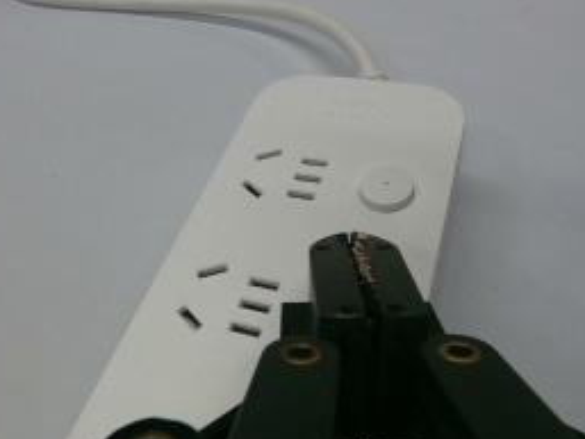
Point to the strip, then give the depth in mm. (x=281, y=210), 132 mm
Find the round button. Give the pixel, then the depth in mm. (x=385, y=189), 128 mm
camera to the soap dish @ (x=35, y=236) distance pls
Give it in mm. I don't see any soap dish in this image.
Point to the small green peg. I can't find the small green peg in this picture.
